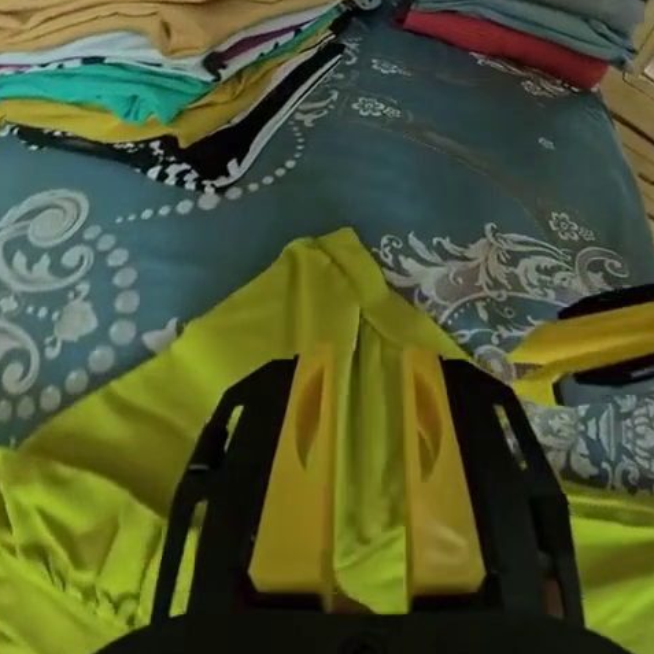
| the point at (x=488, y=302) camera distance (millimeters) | 379 |
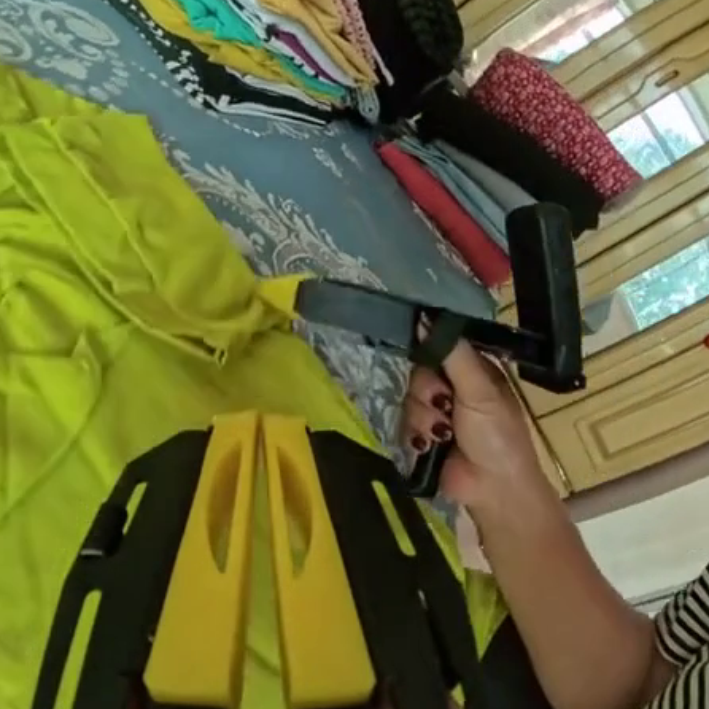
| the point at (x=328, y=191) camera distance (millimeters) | 718 |
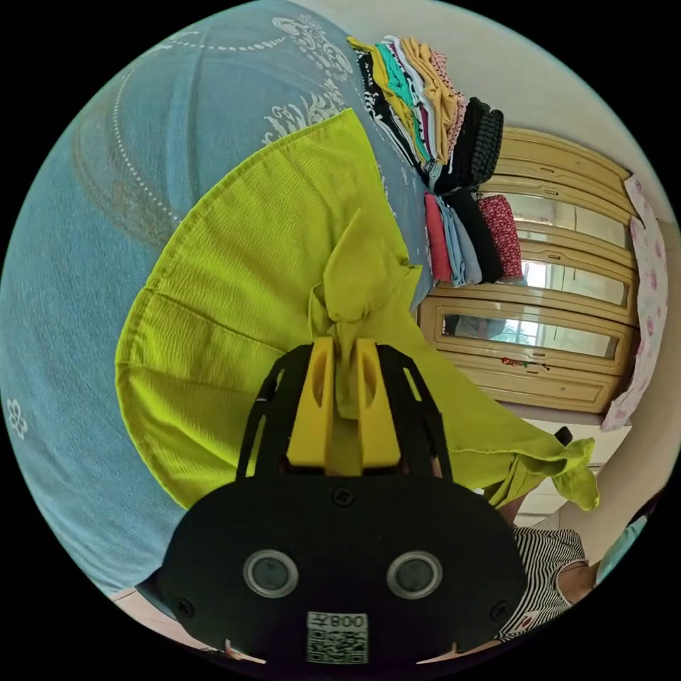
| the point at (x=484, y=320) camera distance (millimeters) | 1399 |
